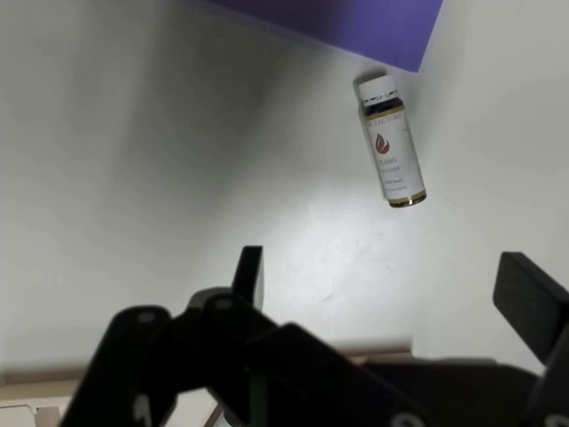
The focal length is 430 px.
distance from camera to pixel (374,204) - 286 mm.
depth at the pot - Not in frame.
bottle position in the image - (393,149)
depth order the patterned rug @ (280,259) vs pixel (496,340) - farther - Not in view.
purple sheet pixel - (388,36)
